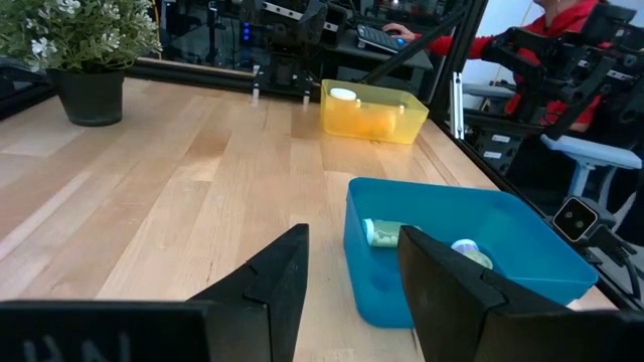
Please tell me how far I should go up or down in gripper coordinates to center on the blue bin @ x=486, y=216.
0.100 metres down

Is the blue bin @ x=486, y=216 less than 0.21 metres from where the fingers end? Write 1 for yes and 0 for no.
0

